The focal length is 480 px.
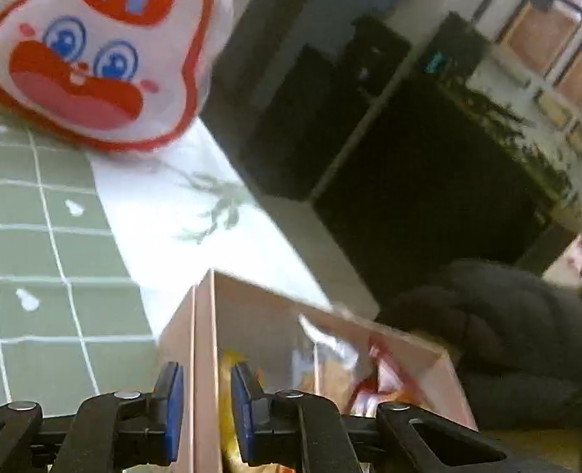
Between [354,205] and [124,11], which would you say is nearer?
[124,11]

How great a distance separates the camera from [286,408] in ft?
0.338

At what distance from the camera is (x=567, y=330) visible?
0.543 metres

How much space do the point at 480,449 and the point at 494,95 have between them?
2.222 meters

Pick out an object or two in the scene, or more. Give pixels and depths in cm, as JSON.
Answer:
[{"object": "rabbit-face bag", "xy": [100, 38], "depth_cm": 33.8}]

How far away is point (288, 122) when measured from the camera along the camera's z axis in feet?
7.908

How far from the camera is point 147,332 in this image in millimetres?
285

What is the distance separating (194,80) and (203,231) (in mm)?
131

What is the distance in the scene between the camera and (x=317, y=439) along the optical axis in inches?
3.26

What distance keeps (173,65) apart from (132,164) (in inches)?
3.85

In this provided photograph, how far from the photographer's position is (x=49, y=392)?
0.711ft

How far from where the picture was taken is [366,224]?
2292 millimetres

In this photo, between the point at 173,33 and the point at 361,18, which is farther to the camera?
the point at 361,18

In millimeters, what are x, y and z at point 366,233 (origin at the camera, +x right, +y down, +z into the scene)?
(361, -16, 2282)

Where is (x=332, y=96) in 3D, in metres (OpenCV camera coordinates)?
(0.210, -0.662, 2.220)

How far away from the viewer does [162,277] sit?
1.083 ft

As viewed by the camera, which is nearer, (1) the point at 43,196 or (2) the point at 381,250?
(1) the point at 43,196

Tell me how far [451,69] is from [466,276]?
1.695m
